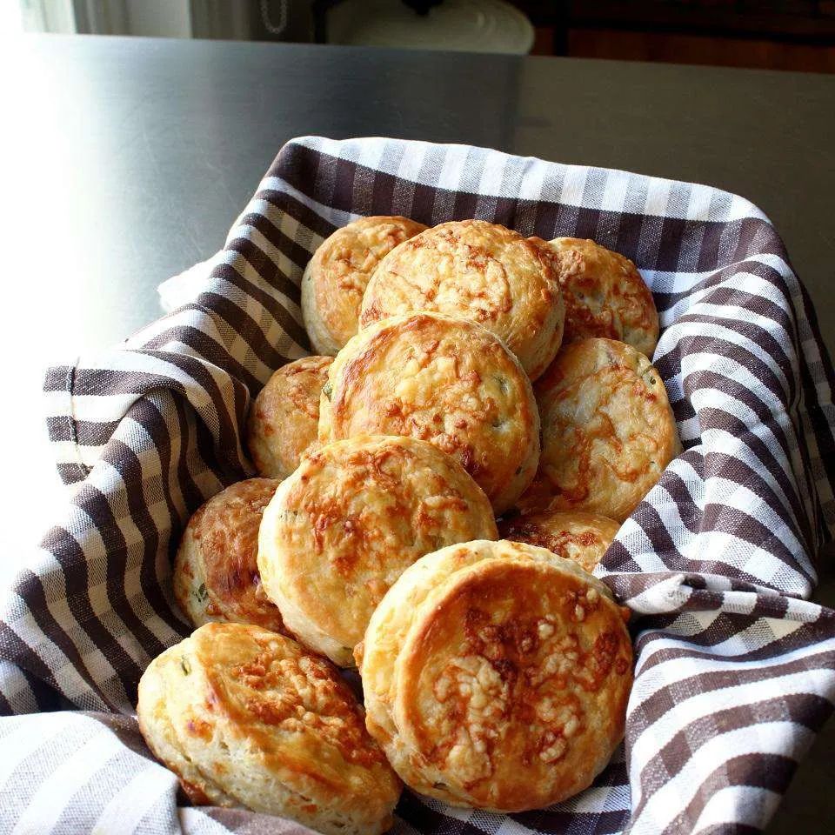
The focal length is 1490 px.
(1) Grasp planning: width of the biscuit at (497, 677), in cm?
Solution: The biscuit at (497, 677): about 7.5 cm.
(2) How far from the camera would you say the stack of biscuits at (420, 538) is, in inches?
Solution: Around 17.1 in.
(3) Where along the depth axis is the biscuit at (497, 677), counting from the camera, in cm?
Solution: Roughly 40.0 cm from the viewpoint.
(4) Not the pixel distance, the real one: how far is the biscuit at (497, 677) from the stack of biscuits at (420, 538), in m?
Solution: My estimate is 0.052 m.
